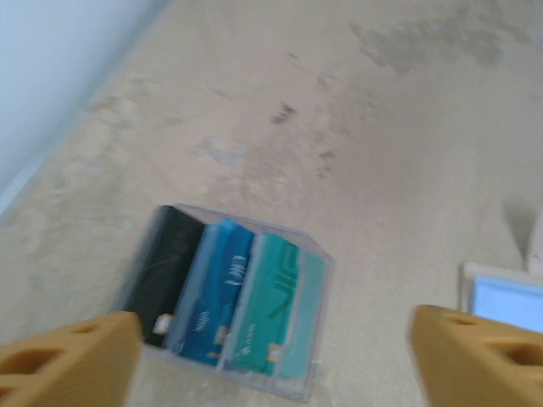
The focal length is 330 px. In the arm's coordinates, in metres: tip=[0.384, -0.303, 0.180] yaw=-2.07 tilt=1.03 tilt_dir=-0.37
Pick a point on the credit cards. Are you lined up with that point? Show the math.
Credit cards: at (229, 297)
Where the gripper would land if lowered vertically: (318, 373)
Offset right in the picture ≈ -0.053 m
Offset up in the picture ≈ 0.043 m
Picture right, in the arm's axes = (cos(yaw), sin(yaw)) = (cos(-2.07), sin(-2.07)) = (-0.479, -0.878)
Picture up, in the arm's axes = (-sin(yaw), cos(yaw)) = (0.878, -0.479)
Move = offset right × picture right + offset up × picture up = -0.053 × (-0.479, -0.878) + 0.043 × (0.878, -0.479) = (0.063, 0.026) m
New position = tip + move = (0.384, -0.303) + (0.063, 0.026) = (0.447, -0.277) m
Distance to move = √(0.063² + 0.026²) = 0.068 m
Lined up (within 0.02 m)? 0.068 ≥ 0.02, so no
